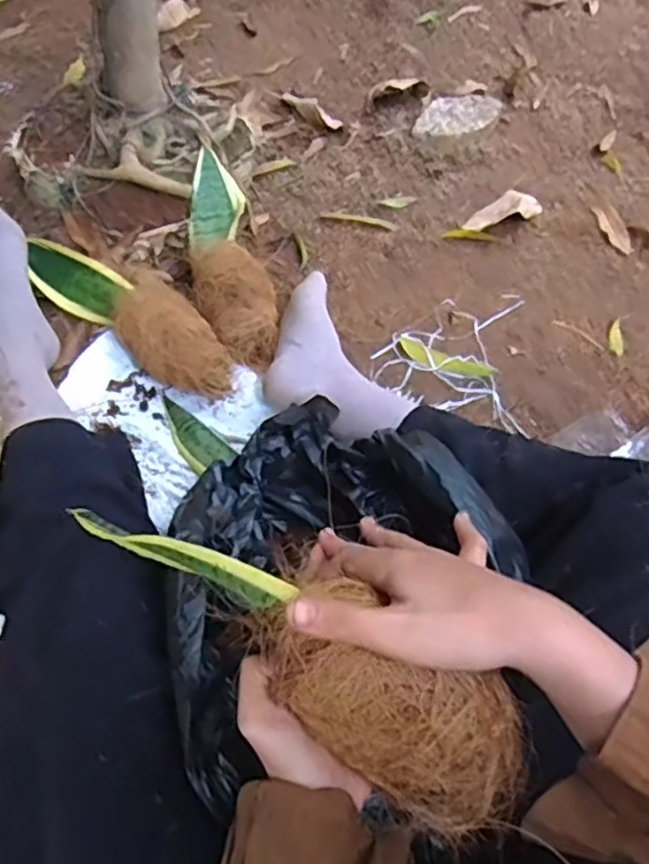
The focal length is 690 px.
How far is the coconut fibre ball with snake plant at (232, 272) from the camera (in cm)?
91.7
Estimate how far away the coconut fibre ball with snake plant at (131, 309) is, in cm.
85.6
